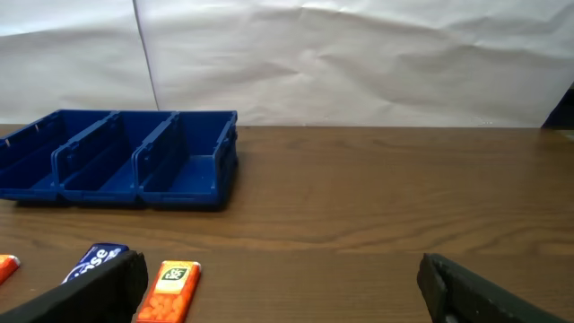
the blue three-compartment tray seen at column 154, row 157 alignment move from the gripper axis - 18 centimetres to the left / 10 centimetres down
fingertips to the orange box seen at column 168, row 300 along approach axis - 9 centimetres
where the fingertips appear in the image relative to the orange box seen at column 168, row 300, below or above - above
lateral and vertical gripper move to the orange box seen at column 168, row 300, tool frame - 11 centimetres to the left / 15 centimetres down
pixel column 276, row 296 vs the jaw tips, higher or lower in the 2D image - lower
